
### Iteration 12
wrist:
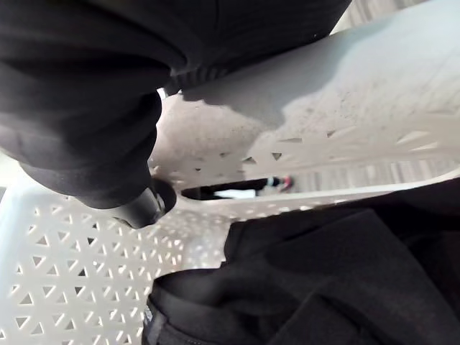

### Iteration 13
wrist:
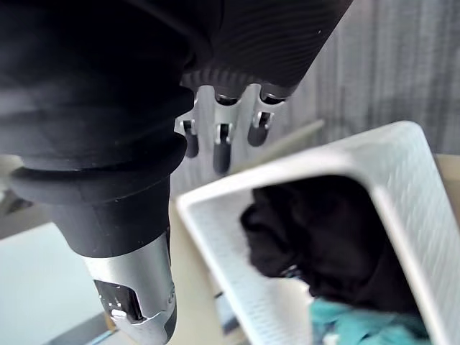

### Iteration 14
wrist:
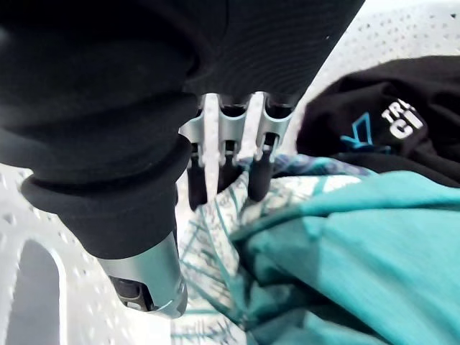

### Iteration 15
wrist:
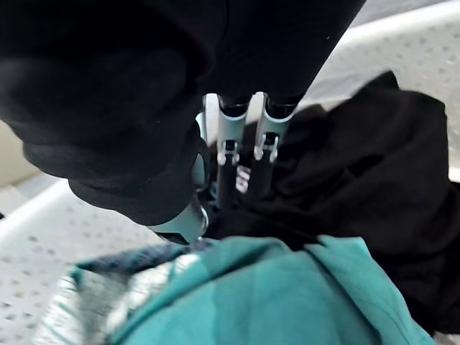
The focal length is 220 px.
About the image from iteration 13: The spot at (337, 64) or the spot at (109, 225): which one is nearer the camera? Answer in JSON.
{"answer": "spot at (109, 225)"}

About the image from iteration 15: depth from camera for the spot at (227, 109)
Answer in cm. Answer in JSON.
{"answer_cm": 9.3}

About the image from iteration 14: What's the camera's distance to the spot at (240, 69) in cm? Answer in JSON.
{"answer_cm": 6.7}

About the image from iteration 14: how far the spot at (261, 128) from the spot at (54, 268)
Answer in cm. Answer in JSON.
{"answer_cm": 14.9}

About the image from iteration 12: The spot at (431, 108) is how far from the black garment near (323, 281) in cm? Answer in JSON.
{"answer_cm": 9.7}

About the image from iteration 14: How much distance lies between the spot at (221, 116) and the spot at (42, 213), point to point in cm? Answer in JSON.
{"answer_cm": 12.0}

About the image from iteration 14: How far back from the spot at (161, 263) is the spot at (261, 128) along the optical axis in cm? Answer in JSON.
{"answer_cm": 4.3}

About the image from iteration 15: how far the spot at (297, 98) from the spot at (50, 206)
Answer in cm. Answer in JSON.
{"answer_cm": 18.6}

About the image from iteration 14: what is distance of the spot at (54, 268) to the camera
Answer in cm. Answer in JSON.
{"answer_cm": 13.0}

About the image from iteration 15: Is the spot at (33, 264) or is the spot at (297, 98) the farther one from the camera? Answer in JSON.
{"answer": "spot at (33, 264)"}

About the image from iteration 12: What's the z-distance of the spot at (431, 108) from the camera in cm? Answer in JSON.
{"answer_cm": 7.3}

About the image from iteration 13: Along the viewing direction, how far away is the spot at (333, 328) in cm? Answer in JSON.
{"answer_cm": 31.3}

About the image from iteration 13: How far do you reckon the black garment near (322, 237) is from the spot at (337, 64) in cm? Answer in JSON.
{"answer_cm": 46.3}

